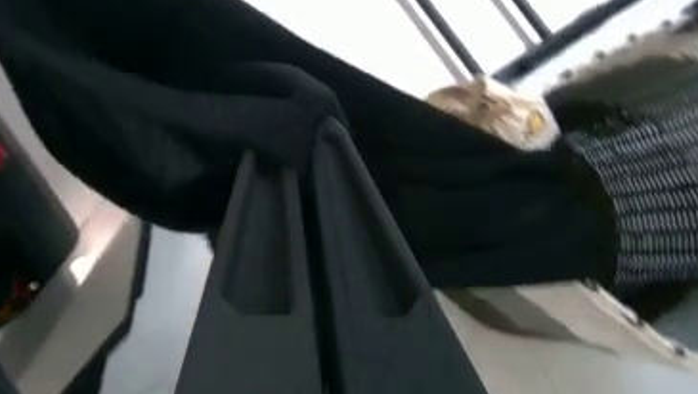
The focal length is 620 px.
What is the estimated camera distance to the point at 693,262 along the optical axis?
37.48 inches

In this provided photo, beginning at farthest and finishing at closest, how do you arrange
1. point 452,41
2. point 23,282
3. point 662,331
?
point 452,41 > point 662,331 > point 23,282

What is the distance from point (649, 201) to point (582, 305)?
0.478 meters

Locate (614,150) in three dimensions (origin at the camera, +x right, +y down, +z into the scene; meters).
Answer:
(0.388, -0.073, 0.993)

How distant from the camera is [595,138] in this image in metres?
0.988

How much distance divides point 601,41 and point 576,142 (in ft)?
0.698

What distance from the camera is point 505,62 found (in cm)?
105.9

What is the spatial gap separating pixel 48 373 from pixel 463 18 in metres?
0.817

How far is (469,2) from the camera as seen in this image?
1.055 metres

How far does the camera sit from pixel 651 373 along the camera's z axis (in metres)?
1.059

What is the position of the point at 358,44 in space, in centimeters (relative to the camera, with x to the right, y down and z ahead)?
(1.3, -24.4, 99.5)

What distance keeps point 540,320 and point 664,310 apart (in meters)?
0.230

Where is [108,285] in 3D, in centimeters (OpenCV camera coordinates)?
(-25.4, 9.5, 63.1)

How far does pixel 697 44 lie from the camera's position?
0.719 meters

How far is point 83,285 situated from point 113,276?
33 mm

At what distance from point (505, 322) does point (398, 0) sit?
1.704 ft

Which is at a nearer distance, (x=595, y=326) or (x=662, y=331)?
(x=595, y=326)

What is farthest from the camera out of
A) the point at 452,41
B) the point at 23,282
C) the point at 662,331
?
the point at 452,41

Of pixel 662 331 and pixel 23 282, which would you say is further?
pixel 662 331

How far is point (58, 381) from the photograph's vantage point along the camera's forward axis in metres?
0.617

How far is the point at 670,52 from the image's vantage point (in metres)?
0.730

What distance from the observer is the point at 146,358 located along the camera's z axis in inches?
33.87

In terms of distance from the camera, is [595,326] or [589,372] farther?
[589,372]
